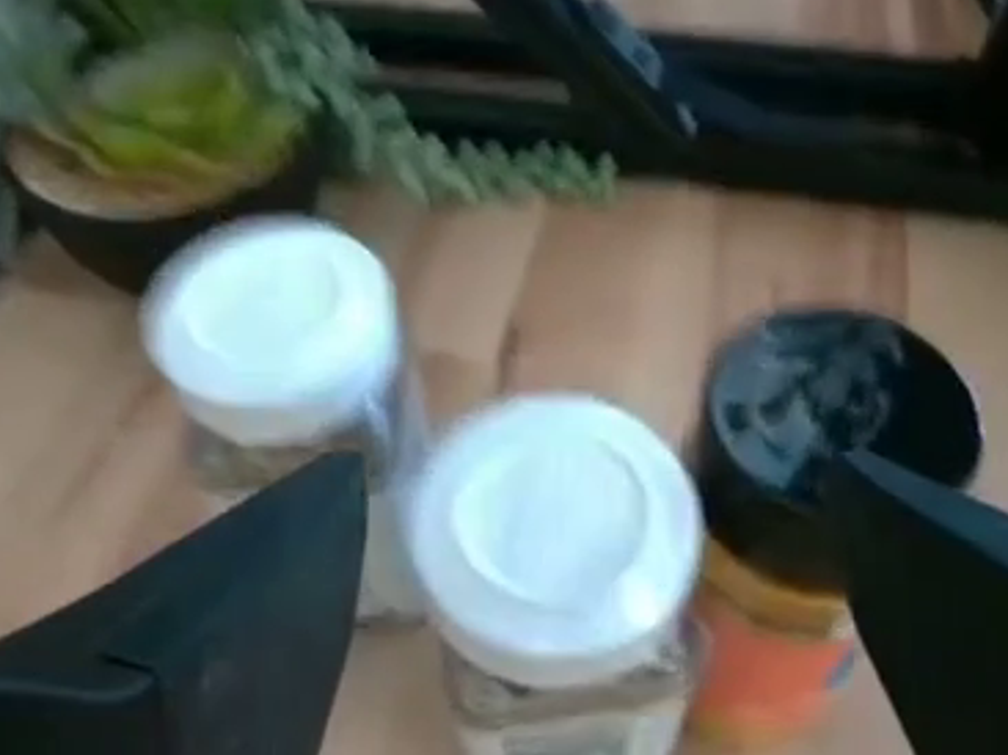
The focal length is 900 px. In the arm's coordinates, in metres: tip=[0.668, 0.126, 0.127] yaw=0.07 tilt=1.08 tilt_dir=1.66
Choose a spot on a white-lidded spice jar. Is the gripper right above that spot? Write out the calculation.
White-lidded spice jar: pixel (552, 500)
Where the gripper would land: (592, 605)
Offset right in the picture ≈ -0.005 m
Offset up in the picture ≈ 0.015 m
Picture right, in the arm's axes = (cos(yaw), sin(yaw)) = (cos(0.07), sin(0.07)) = (0.998, 0.070)
Picture up, in the arm's axes = (-sin(yaw), cos(yaw)) = (-0.070, 0.998)
Move = offset right × picture right + offset up × picture up = -0.005 × (0.998, 0.070) + 0.015 × (-0.070, 0.998) = (-0.006, 0.015) m
Target = tip + move = (0.668, 0.126) + (-0.006, 0.015) = (0.662, 0.141) m
Distance to move = √((-0.006)² + 0.015²) = 0.016 m
Lined up (within 0.02 m)? 0.016 < 0.02, so yes
